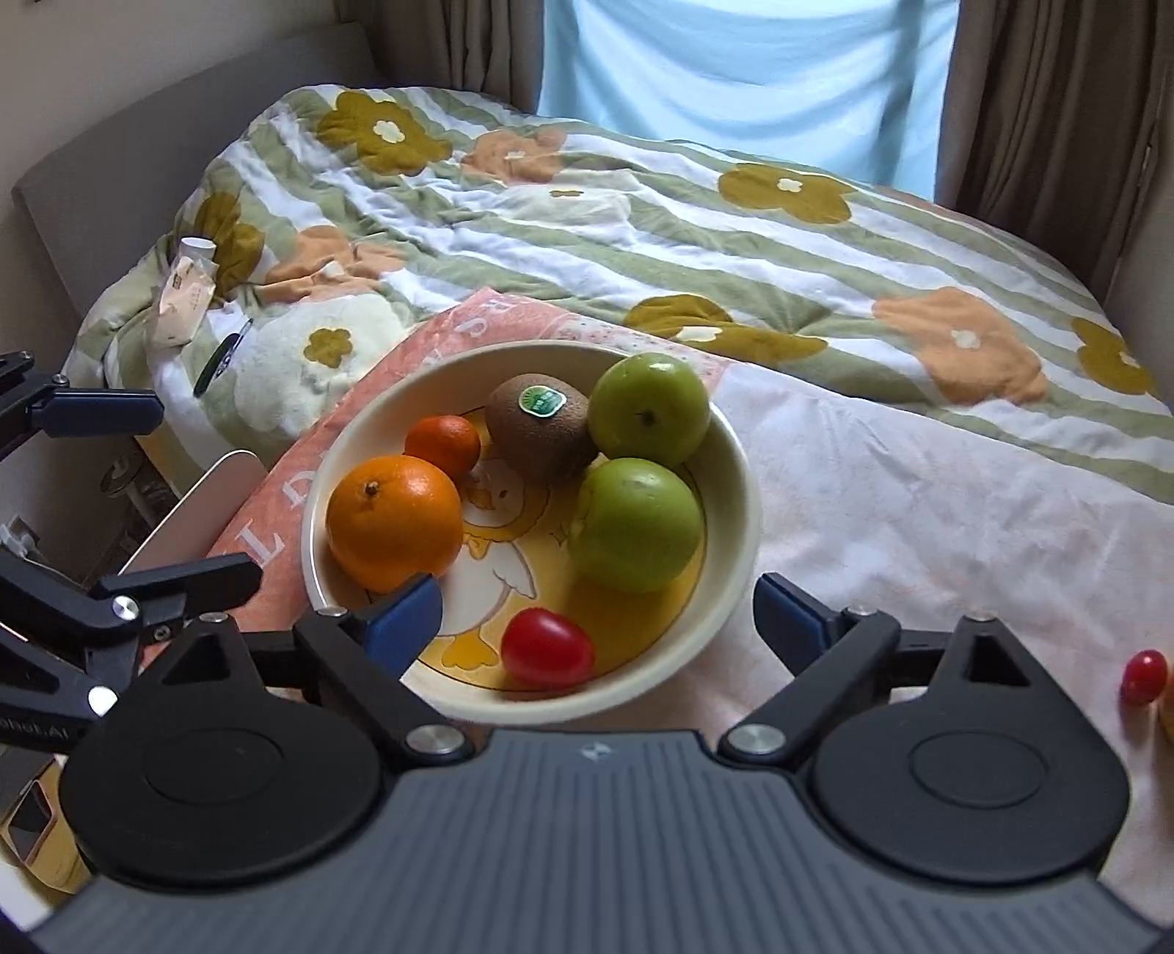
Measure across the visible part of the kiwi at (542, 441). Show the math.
Actual size ≈ 5.3 cm
Edge pixels: (530, 373), (549, 480)
Apparent size = √((549 − 530)² + (480 − 373)²) = 109 px
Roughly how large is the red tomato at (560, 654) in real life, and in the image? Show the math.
Actual size ≈ 3.4 cm
Edge pixels: (503, 634), (593, 667)
Apparent size = √((593 − 503)² + (667 − 634)²) = 96 px
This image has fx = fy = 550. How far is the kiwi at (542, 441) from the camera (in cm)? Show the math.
Depth = focal length × actual size ÷ apparent size = 550 × 5.3 ÷ 109 = 26.7 cm
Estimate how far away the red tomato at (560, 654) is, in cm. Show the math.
Depth = focal length × actual size ÷ apparent size = 550 × 3.4 ÷ 96 = 19.5 cm
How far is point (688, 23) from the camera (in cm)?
108.1
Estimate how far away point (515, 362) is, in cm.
29.1
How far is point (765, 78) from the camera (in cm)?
112.1
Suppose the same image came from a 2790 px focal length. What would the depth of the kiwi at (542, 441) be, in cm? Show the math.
Depth = focal length × actual size ÷ apparent size = 2790 × 5.3 ÷ 109 = 135.7 cm
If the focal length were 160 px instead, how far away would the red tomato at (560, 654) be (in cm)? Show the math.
Depth = focal length × actual size ÷ apparent size = 160 × 3.4 ÷ 96 = 5.7 cm
